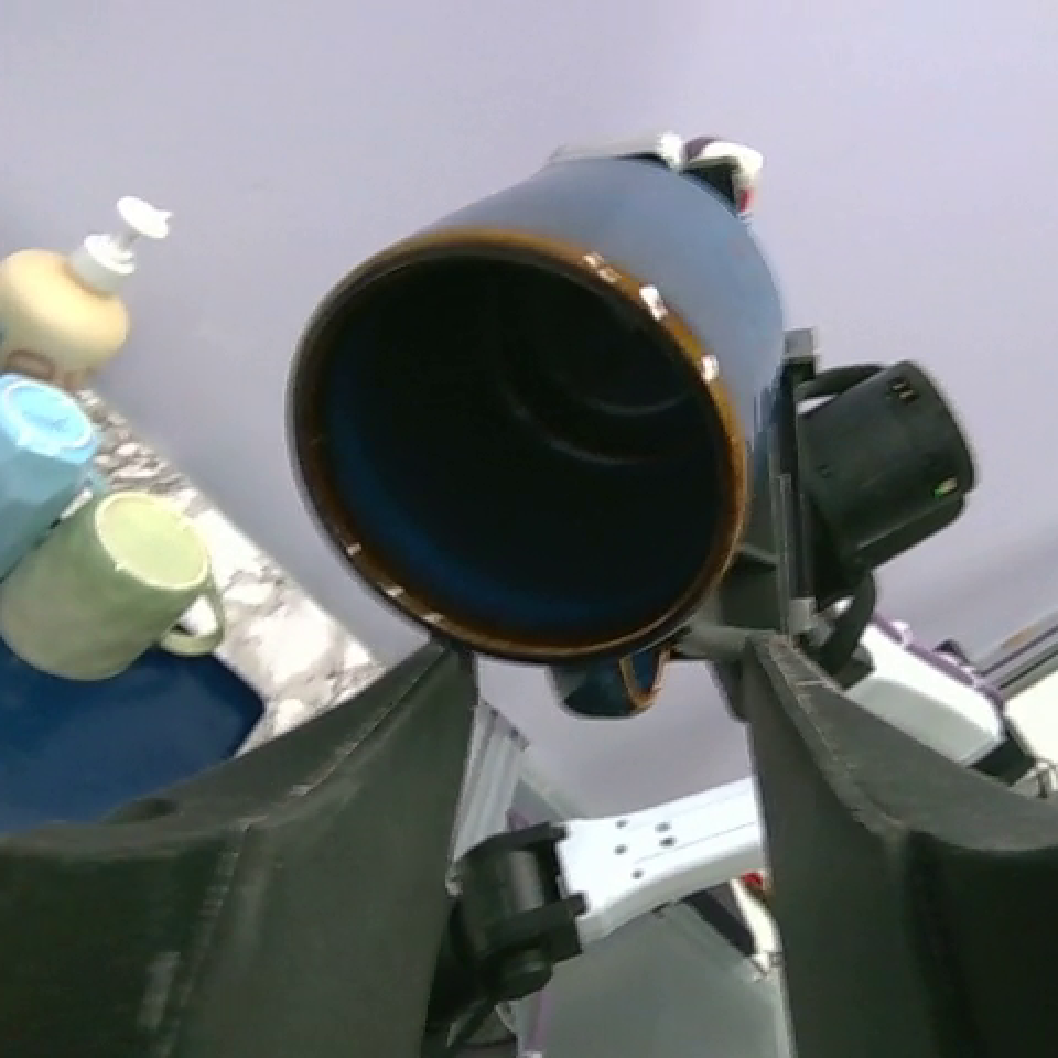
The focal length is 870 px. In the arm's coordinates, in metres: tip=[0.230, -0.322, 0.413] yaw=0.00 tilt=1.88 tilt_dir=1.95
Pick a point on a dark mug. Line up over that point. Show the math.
Dark mug: at (534, 391)
Where the gripper would land: left of the image
Offset right in the image ≈ -0.039 m (as if seen from straight overhead; perspective puts the point's pixel right of the landing spot)
Offset up in the image ≈ 0.020 m
Image right, in the arm's axes = (cos(yaw), sin(yaw)) = (cos(0.00), sin(0.00)) = (1.000, 0.000)
Image up, in the arm's axes = (-sin(yaw), cos(yaw)) = (0.000, 1.000)
Move = offset right · image right + offset up · image up = -0.039 · (1.000, 0.000) + 0.020 · (0.000, 1.000) = (-0.039, 0.020) m
Target = tip + move = (0.230, -0.322) + (-0.039, 0.020) = (0.191, -0.302) m
Length of the move = √((-0.039)² + 0.020²) = 0.044 m
Lined up to begin with (within 0.02 m)? 0.044 ≥ 0.02, so no
